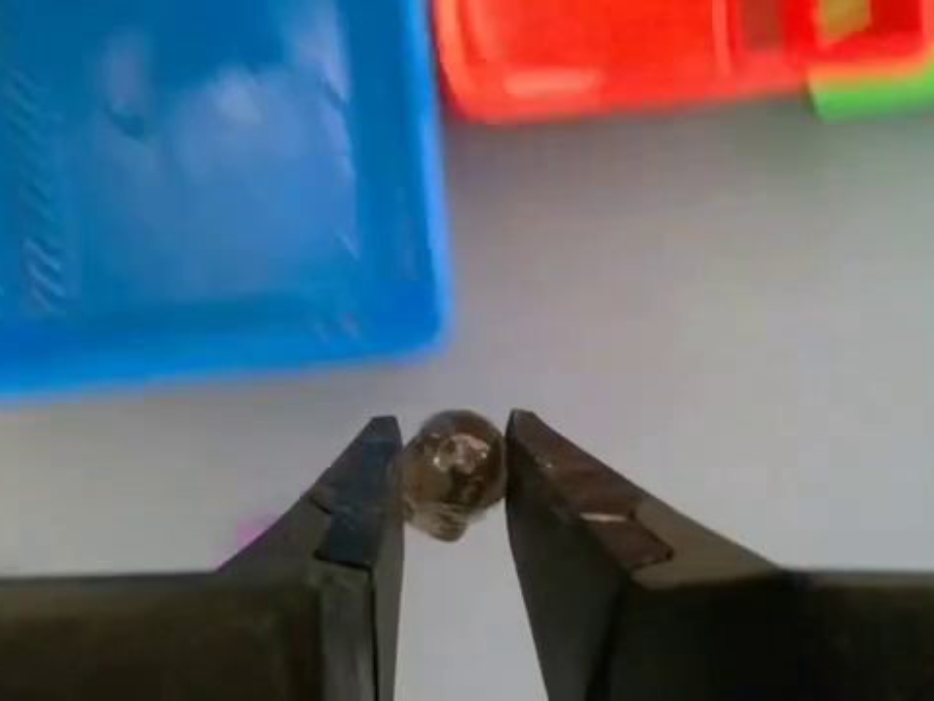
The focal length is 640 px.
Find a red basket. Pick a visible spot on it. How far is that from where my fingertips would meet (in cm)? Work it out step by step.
Where the fingertips would meet: at (450, 459), depth ~ 10.9 cm
Red basket: at (541, 76), depth ~ 13.3 cm
Forward = object depth - fingertip depth = 13.3 - 10.9 = 2.4 cm
Right of the fingertips ~ 2.2 cm
Down from the fingertips ~ -7.6 cm
Straight-line distance = sqrt(forward**2 + right**2 + down**2) = sqrt(2.4**2 + 2.2**2 + (-7.6)**2) = 8.3 cm
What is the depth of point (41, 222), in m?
0.169
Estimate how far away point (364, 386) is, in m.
0.189
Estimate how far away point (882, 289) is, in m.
0.202
